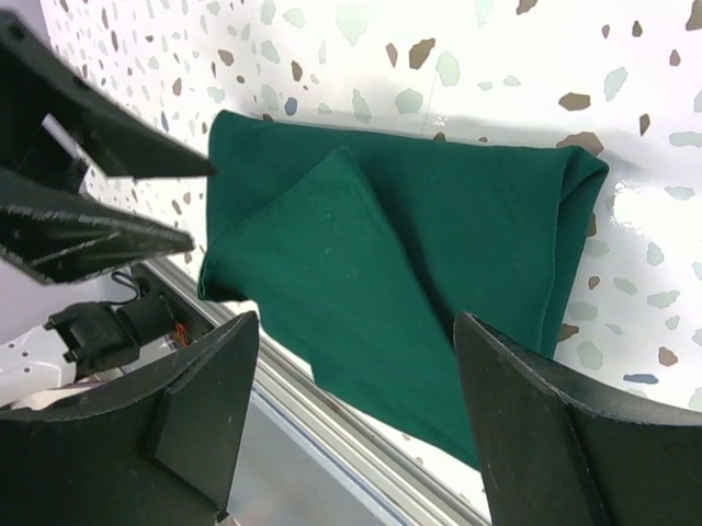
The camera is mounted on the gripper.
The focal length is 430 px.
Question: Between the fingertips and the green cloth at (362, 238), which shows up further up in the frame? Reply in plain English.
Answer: The green cloth at (362, 238) is further up in the frame.

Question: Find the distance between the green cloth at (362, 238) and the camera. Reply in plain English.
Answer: The distance between the lens and the green cloth is 226mm.

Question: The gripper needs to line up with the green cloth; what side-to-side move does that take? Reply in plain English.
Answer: Relative to the jaws, the side-to-side position of the green cloth is 3mm right.

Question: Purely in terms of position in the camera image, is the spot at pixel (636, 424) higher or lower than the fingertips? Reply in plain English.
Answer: In the camera image, the spot at pixel (636, 424) appears lower than the fingertips.

